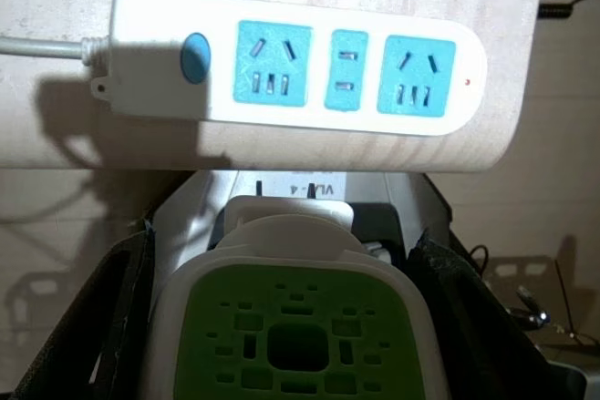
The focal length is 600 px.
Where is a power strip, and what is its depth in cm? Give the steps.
Position in the image: (240, 60)
Endpoints: (108, 48), (483, 87)
Apparent size = √((483 − 108)² + (87 − 48)²) = 377 px
True size ≈ 17.0 cm
Distance from the camera = focal length × true size ÷ apparent size = 600 × 17.0 ÷ 377 = 27.1 cm
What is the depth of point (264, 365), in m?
0.090
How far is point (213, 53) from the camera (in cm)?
25.5
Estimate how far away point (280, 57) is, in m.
0.259
